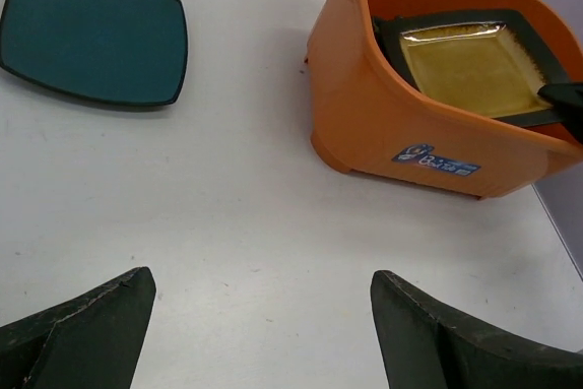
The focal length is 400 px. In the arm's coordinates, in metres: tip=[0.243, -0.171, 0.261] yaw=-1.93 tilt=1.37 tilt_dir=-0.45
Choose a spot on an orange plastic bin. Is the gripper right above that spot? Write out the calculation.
Orange plastic bin: pixel (364, 118)
Spot straight below the gripper: (157, 367)
Offset right in the picture ≈ 0.164 m
Offset up in the picture ≈ 0.249 m
Picture right, in the arm's axes = (cos(yaw), sin(yaw)) = (cos(-1.93), sin(-1.93)) = (-0.352, -0.936)
Picture up, in the arm's axes = (-sin(yaw), cos(yaw)) = (0.936, -0.352)
Move = offset right * picture right + offset up * picture up = 0.164 * (-0.352, -0.936) + 0.249 * (0.936, -0.352) = (0.175, -0.241) m
Goal = tip + move = (0.243, -0.171) + (0.175, -0.241) = (0.418, -0.412) m
Distance to move = sqrt(0.175^2 + (-0.241)^2) = 0.298 m
Lined up (within 0.02 m)? 0.298 >= 0.02, so no
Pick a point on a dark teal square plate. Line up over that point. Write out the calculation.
Dark teal square plate: pixel (94, 45)
Spot straight below the gripper: (157, 367)
Offset right in the picture ≈ -0.115 m
Offset up in the picture ≈ 0.324 m
Picture right, in the arm's axes = (cos(yaw), sin(yaw)) = (cos(-1.93), sin(-1.93)) = (-0.352, -0.936)
Picture up, in the arm's axes = (-sin(yaw), cos(yaw)) = (0.936, -0.352)
Move = offset right * picture right + offset up * picture up = -0.115 * (-0.352, -0.936) + 0.324 * (0.936, -0.352) = (0.344, -0.006) m
Goal = tip + move = (0.243, -0.171) + (0.344, -0.006) = (0.587, -0.177) m
Distance to move = sqrt(0.344^2 + (-0.006)^2) = 0.344 m
Lined up before moving (within 0.02 m)? 0.344 >= 0.02, so no
